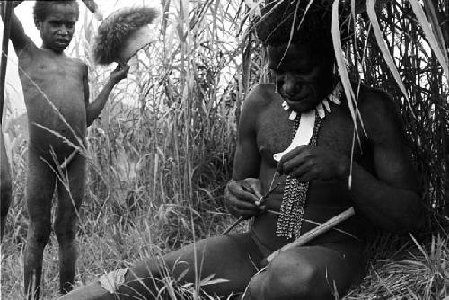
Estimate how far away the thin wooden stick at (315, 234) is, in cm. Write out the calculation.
Edge pixels: (265, 261), (354, 210)
Actual size ≈ 32.7 cm
Apparent size = sqrt((354 - 265)^2 + (261 - 210)^2) = 103 px
Focal length ≈ 730 px
Distance = focal length * actual size / apparent size = 730 * 32.7 / 103 = 231.8 cm
